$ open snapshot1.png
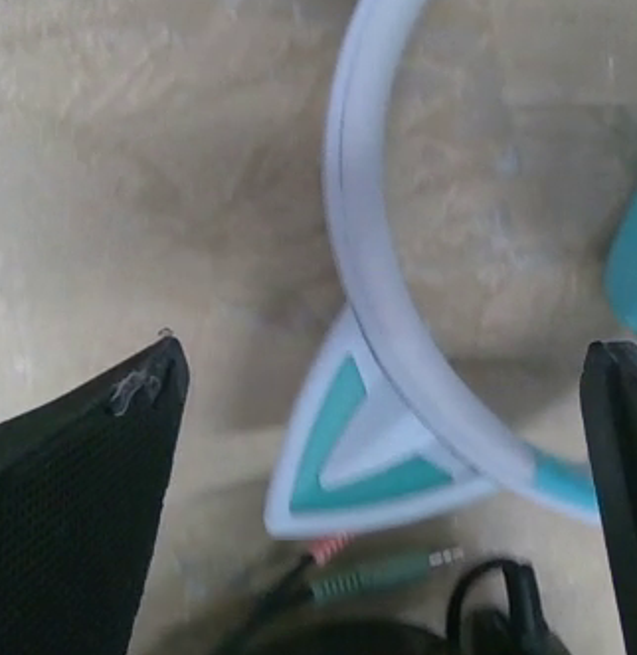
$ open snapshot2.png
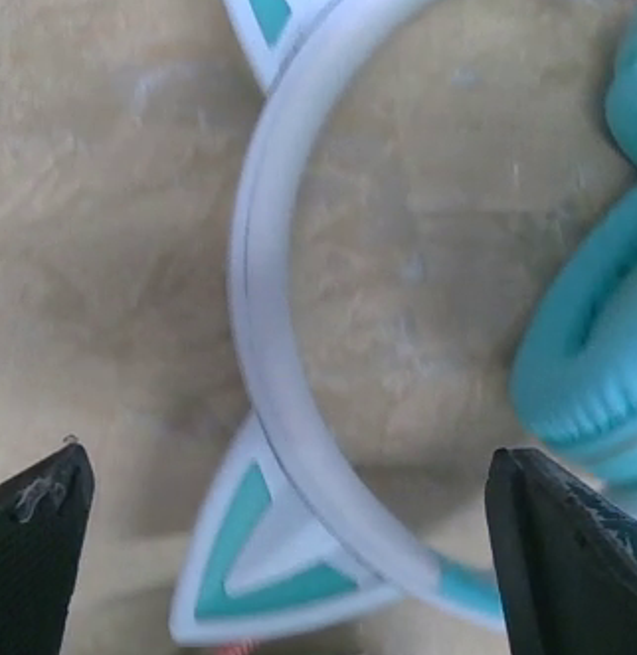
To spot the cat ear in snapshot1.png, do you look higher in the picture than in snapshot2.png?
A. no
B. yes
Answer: B
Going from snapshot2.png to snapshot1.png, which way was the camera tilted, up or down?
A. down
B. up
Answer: A
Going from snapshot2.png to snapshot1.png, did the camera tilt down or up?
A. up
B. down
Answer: B
